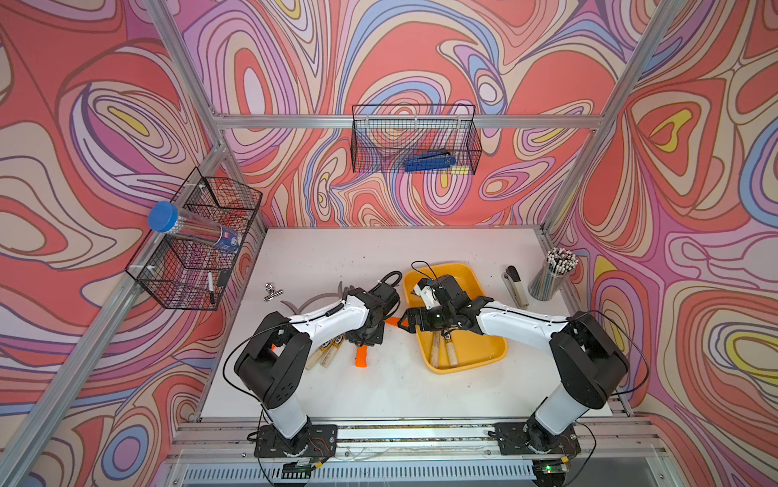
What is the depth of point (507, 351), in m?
0.839
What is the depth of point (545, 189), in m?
1.135
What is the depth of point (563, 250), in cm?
91.3
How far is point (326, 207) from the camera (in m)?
1.193
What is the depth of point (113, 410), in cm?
59.7
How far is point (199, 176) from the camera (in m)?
0.820
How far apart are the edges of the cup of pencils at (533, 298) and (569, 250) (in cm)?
20.2
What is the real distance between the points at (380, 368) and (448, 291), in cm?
34.0
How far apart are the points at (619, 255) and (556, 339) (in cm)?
57.4
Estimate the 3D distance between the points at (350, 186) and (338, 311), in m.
0.665
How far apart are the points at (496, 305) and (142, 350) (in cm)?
79.1
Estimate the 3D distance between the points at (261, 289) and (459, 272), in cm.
69.1
